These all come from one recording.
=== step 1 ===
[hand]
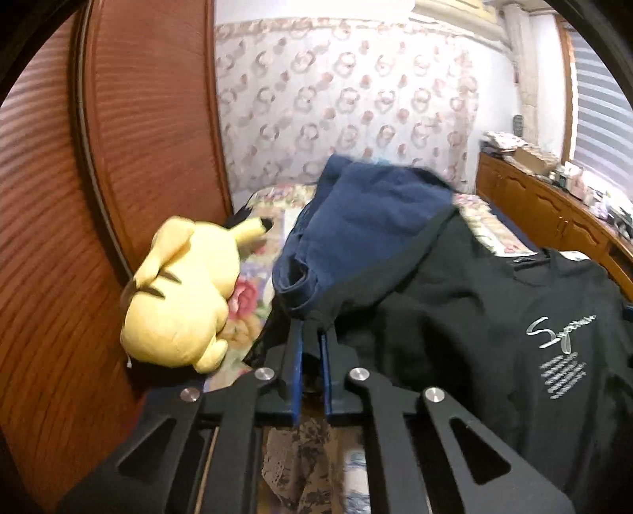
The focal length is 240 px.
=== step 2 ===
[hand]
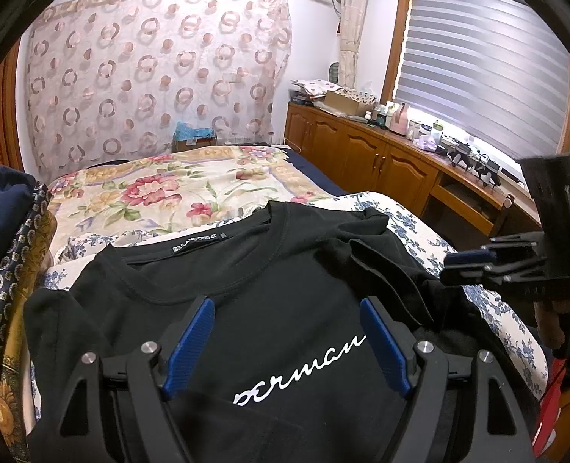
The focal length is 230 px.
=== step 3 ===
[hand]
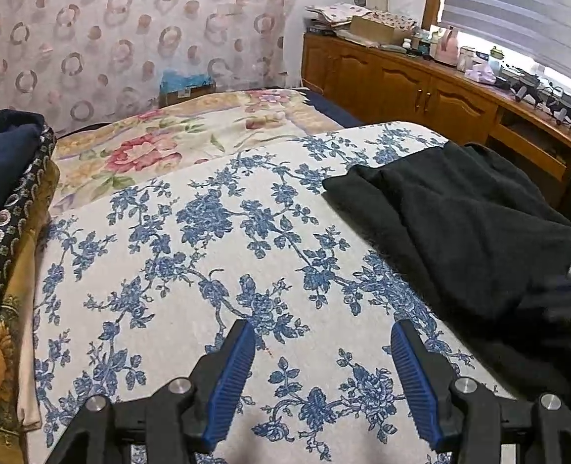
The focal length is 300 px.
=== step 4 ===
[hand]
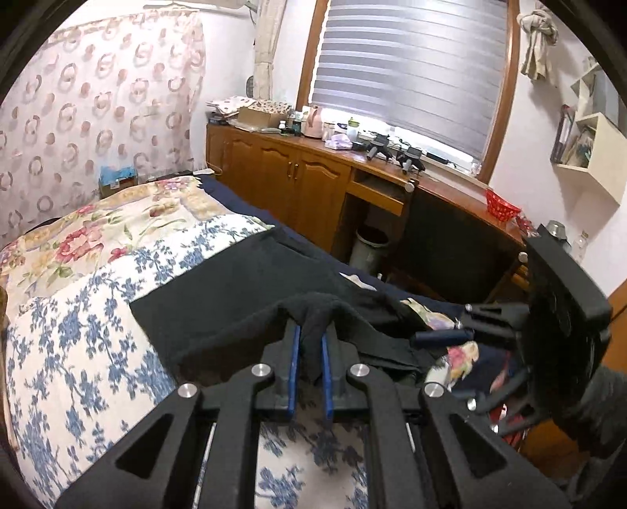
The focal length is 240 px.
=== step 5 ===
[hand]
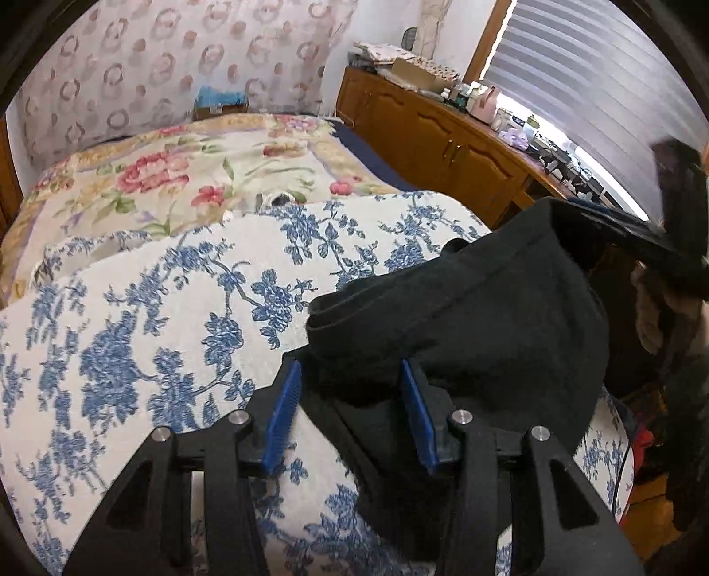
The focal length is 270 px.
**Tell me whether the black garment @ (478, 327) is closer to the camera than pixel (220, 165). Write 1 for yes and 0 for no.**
1

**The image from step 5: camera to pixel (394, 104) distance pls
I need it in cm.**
130.4

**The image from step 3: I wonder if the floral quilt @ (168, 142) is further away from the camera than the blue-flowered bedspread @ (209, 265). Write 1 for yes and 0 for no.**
1

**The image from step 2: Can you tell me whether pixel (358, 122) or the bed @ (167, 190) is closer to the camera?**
bed @ (167, 190)

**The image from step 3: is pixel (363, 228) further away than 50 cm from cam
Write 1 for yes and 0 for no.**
0

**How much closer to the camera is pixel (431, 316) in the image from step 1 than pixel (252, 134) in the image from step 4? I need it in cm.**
140.3

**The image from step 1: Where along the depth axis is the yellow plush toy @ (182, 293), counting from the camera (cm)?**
41.5

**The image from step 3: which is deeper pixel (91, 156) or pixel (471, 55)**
pixel (471, 55)

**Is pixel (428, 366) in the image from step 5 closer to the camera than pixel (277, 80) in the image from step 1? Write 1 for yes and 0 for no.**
1

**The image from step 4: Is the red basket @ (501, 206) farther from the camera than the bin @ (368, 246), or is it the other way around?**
bin

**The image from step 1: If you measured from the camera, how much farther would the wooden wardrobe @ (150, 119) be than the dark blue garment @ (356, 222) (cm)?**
26.0

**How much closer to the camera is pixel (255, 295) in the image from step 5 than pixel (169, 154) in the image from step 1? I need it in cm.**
41.4

